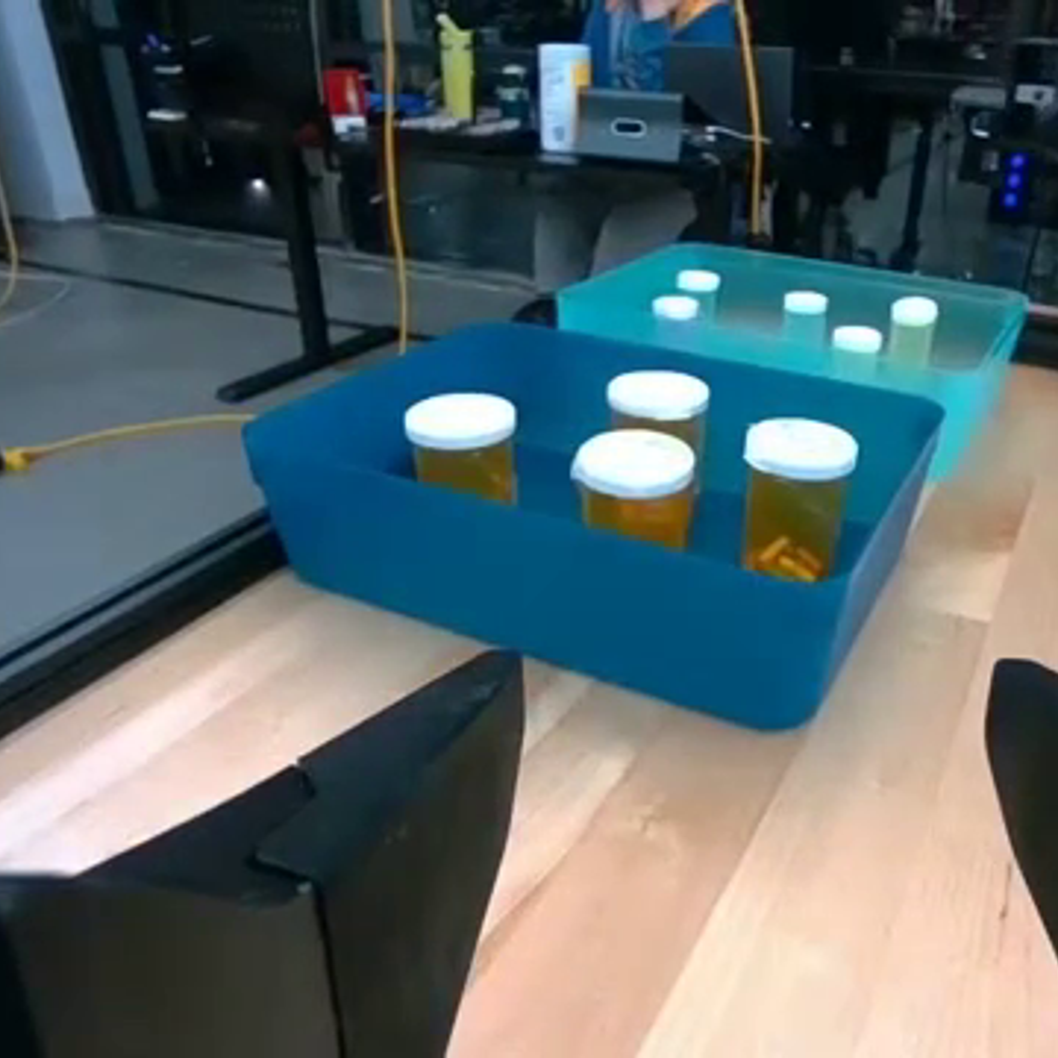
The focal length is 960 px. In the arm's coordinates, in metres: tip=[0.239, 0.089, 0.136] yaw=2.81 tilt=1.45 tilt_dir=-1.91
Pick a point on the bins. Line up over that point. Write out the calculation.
Bins: at (609, 601)
Spot straight below the gripper: below the image
Gap right in the image ≈ -0.027 m
Gap up in the image ≈ 0.195 m
Image right, in the arm's axes = (cos(yaw), sin(yaw)) = (cos(2.81), sin(2.81)) = (-0.946, 0.326)
Image up, in the arm's axes = (-sin(yaw), cos(yaw)) = (-0.326, -0.946)
Move = gap right × image right + gap up × image up = -0.027 × (-0.946, 0.326) + 0.195 × (-0.326, -0.946) = (-0.038, -0.193) m
Target = tip + move = (0.239, 0.089) + (-0.038, -0.193) = (0.201, -0.104) m
Distance to move = √((-0.038)² + (-0.193)²) = 0.197 m
Lined up to begin with (within 0.02 m)? 0.197 ≥ 0.02, so no
